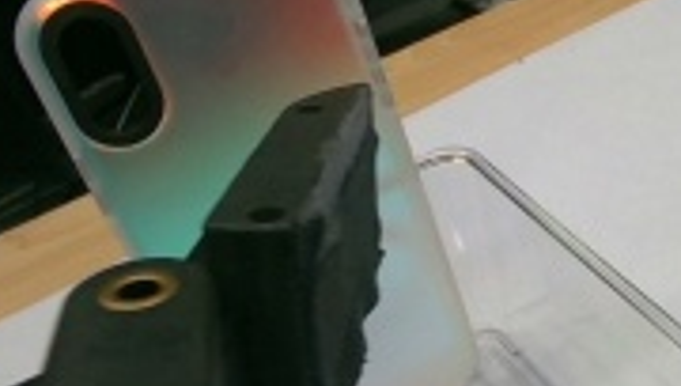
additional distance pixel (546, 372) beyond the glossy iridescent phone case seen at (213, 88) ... 5.2 centimeters
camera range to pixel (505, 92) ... 39.0 centimeters
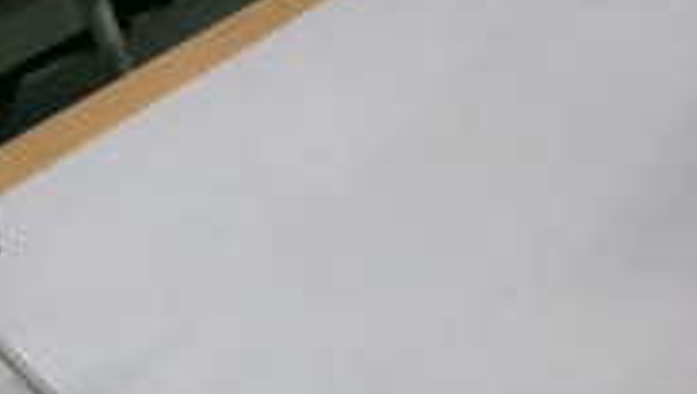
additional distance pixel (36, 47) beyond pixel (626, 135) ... 145.0 centimeters
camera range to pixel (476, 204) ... 37.2 centimeters
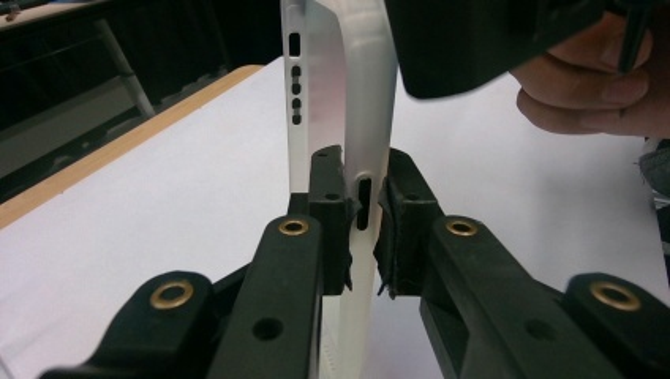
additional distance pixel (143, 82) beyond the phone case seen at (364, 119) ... 198.4 centimeters
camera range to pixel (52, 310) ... 24.1 centimeters
